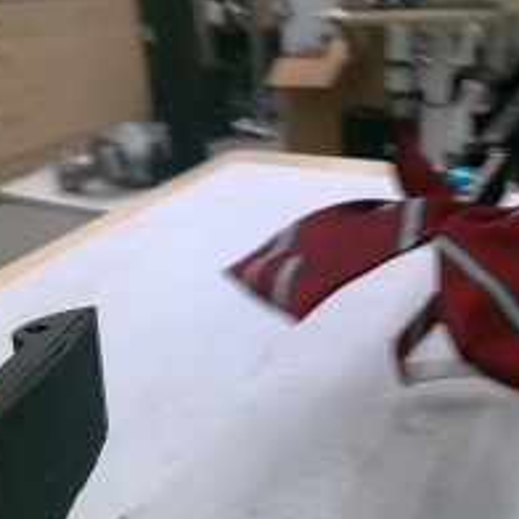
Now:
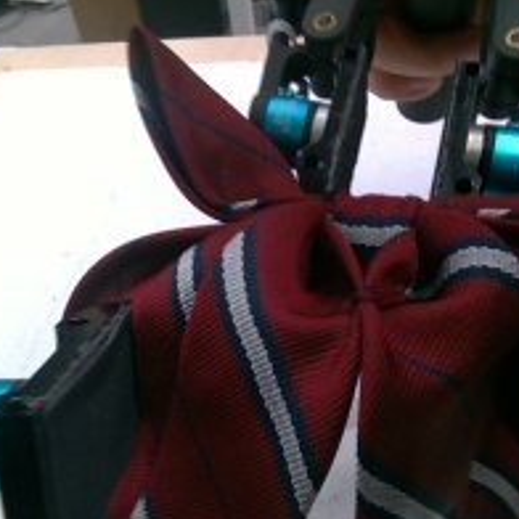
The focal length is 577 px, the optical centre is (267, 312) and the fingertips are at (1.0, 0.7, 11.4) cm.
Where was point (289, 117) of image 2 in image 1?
[459, 176]
